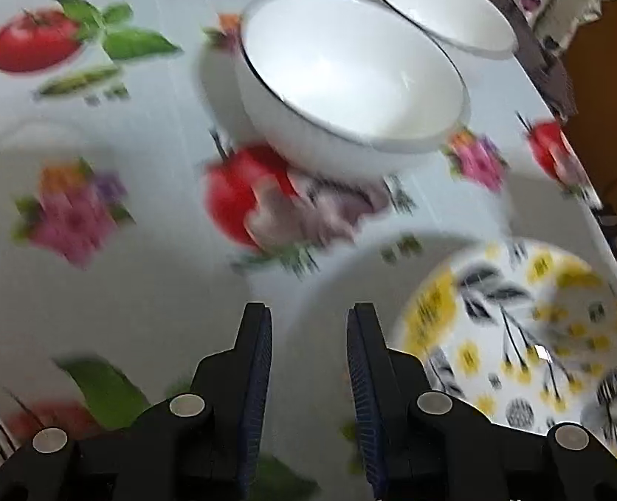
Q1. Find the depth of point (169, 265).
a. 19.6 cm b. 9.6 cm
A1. a.

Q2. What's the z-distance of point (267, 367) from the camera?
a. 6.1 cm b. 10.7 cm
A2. b.

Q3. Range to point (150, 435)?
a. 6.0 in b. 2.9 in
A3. b.

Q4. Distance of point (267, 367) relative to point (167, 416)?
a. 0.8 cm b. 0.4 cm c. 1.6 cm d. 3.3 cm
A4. d.

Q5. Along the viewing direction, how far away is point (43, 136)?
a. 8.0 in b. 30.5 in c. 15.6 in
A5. a.

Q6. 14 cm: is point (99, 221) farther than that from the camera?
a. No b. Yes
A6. b.

